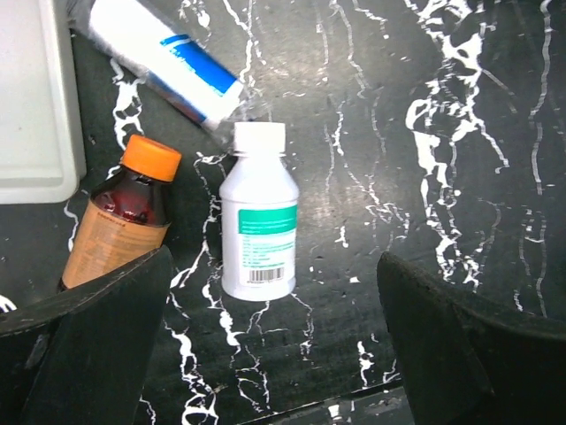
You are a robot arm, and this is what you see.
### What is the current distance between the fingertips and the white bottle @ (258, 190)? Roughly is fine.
The fingertips are 5cm from the white bottle @ (258, 190).

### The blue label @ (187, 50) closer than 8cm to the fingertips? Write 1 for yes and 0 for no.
0

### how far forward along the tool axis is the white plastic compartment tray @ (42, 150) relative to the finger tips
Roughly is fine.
Roughly 7cm.

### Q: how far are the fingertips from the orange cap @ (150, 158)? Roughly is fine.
It's 8cm.

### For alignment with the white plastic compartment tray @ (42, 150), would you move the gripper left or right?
Easy: left.

